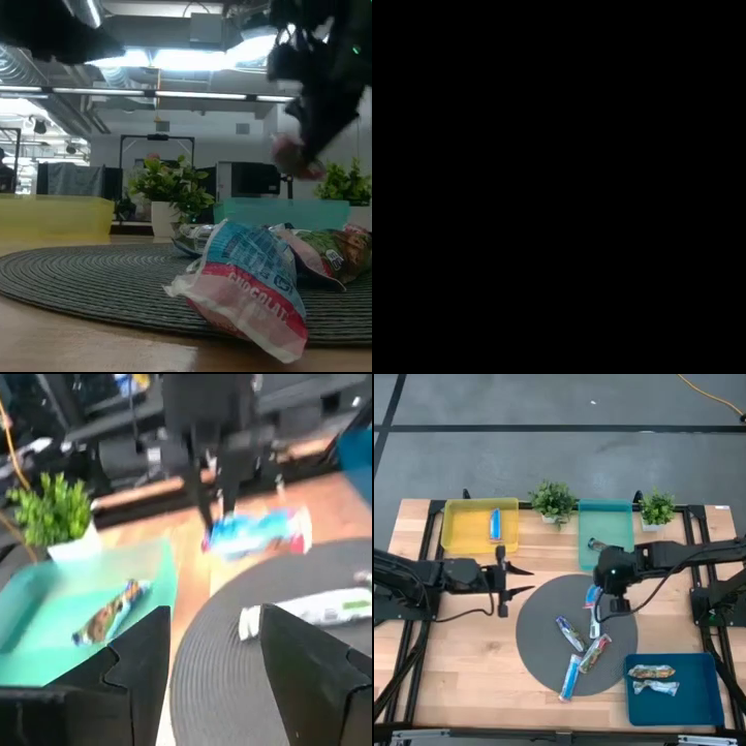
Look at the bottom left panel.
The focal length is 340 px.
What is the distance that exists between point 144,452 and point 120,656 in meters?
0.239

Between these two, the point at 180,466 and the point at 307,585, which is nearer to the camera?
the point at 180,466

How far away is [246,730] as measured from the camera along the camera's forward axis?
11.26 inches

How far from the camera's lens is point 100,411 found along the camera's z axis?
3.301ft

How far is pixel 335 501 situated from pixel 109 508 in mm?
470

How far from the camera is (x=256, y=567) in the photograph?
0.456 metres

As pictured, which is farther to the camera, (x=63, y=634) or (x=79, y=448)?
(x=79, y=448)

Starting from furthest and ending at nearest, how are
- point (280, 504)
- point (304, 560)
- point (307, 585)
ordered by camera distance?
point (280, 504), point (304, 560), point (307, 585)

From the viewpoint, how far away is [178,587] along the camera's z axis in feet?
1.561

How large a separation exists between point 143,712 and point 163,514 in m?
0.625

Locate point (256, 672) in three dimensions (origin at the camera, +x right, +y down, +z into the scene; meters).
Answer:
(0.069, 0.111, 0.328)

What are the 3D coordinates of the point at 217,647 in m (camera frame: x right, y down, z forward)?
(0.034, 0.096, 0.368)

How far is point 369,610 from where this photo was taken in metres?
0.324

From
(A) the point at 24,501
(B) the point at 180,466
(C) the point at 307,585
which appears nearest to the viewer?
(B) the point at 180,466

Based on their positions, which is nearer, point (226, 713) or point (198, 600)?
point (226, 713)

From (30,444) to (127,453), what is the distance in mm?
2280

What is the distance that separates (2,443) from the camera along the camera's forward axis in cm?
341.2

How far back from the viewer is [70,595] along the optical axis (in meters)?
0.537

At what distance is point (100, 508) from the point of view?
30.77 inches

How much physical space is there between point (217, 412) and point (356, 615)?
228 mm

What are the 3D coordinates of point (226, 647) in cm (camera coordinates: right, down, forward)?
(4.4, 9.5, 36.4)

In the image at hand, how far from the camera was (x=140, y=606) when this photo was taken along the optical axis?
1.500ft

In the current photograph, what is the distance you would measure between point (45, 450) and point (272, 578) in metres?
1.909
